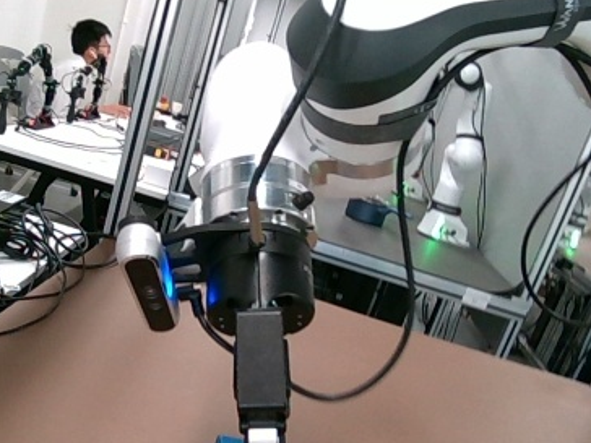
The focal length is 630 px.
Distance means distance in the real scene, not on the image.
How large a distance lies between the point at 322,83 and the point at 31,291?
76.7cm

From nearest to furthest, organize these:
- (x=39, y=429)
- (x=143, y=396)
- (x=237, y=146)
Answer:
(x=237, y=146)
(x=39, y=429)
(x=143, y=396)

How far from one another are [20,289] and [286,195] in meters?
0.72

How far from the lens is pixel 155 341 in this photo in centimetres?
98.8

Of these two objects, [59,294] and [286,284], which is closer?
[286,284]

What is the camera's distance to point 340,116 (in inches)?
18.07

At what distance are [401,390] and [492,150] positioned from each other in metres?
1.81

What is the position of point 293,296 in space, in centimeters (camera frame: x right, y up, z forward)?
(-0.3, -5.2, 43.7)

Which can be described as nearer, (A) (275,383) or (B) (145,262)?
(A) (275,383)

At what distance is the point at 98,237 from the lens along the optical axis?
1.37 metres

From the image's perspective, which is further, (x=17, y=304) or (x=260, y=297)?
(x=17, y=304)

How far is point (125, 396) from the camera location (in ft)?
2.66

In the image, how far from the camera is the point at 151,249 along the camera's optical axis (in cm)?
44.8

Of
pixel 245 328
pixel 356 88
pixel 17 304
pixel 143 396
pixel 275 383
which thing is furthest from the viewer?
pixel 17 304

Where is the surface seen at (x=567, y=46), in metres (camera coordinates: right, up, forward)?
(0.200, 0.130, 0.495)

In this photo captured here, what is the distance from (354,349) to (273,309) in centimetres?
83.0

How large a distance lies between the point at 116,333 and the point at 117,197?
0.51 m

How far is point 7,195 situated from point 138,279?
100.6 cm

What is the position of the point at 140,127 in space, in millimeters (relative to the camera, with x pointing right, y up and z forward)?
(-341, 206, 1365)

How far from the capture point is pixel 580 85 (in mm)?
531

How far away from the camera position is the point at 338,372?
109.6 centimetres

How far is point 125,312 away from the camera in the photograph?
3.456 ft

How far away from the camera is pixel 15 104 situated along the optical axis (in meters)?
2.25
